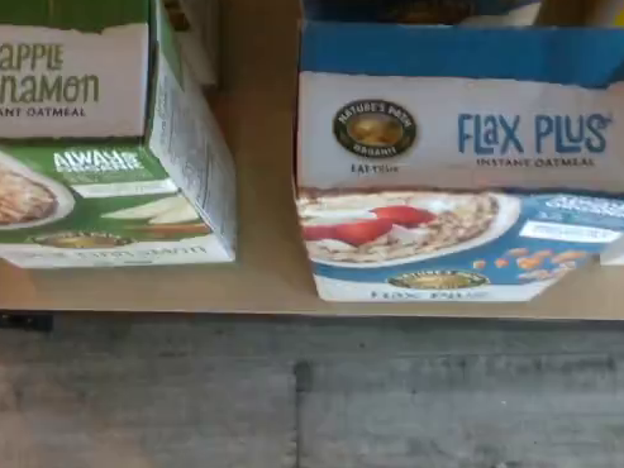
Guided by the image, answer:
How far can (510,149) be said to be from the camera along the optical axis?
26.2 cm

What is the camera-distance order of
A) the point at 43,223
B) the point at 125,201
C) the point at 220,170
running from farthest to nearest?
the point at 220,170 > the point at 43,223 > the point at 125,201

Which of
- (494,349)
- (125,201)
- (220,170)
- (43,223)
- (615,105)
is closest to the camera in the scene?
(615,105)

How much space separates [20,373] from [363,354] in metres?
0.24

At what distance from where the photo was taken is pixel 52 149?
26.4cm

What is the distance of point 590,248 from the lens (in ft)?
1.00

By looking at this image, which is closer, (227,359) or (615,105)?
(615,105)

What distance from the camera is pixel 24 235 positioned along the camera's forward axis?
1.204 feet

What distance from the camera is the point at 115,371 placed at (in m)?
0.53

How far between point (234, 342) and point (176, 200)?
22.5 cm

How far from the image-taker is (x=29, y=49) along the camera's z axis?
273 mm

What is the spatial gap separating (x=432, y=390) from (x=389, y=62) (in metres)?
0.30

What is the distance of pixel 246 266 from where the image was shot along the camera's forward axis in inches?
17.95

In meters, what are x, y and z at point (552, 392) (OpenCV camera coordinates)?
(0.163, 0.108, 0.507)

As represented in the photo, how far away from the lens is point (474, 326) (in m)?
0.52

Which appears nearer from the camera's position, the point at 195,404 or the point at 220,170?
the point at 220,170

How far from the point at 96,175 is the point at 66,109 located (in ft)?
0.09

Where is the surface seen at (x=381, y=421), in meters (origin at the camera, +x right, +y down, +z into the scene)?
(0.047, 0.127, 0.510)

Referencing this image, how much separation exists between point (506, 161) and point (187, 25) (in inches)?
8.23

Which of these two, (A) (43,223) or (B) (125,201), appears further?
(A) (43,223)

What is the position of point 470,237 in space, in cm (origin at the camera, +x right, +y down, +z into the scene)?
(6.4, 0.1, 30.7)

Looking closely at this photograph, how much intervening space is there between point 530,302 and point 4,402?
35.8 centimetres

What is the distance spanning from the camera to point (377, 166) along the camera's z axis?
0.26 m
